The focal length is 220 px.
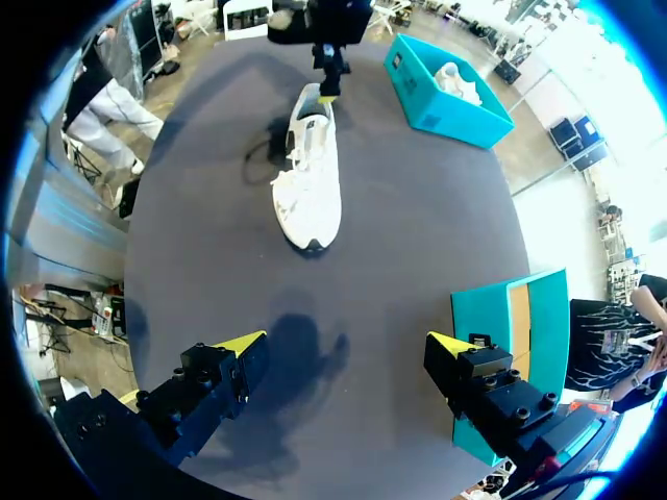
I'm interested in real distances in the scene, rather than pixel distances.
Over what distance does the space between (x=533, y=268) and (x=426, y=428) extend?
1.85m

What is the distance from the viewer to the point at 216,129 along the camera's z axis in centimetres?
35.8

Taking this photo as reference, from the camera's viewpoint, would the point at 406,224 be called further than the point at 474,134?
No

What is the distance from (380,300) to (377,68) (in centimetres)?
71.3

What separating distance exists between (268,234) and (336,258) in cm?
11.9

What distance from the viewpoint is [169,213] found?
11.95 inches

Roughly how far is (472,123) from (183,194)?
685 mm

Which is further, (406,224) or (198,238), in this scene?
(406,224)

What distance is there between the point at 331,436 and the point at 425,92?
73.1 centimetres

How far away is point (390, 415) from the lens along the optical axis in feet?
1.04

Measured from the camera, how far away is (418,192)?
16.80 inches

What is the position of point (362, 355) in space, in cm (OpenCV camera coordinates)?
(2.3, 16.3, 33.4)

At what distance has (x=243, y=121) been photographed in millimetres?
375

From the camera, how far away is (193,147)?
1.108 feet

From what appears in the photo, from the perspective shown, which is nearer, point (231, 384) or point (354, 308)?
point (231, 384)

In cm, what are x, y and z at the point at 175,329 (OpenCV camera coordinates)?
(-29.0, 12.3, 26.8)

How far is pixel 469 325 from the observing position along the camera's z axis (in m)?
0.34

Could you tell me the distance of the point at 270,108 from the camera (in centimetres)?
39.6

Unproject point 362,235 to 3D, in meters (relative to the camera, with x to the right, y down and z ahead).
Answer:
(0.024, -0.035, 0.377)

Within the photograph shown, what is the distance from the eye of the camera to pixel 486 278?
42.4cm

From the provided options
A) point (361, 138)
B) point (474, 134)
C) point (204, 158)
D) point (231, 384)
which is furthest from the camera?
point (474, 134)

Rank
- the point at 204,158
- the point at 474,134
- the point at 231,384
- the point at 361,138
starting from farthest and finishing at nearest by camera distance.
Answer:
the point at 474,134
the point at 361,138
the point at 204,158
the point at 231,384

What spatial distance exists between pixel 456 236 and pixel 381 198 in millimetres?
182
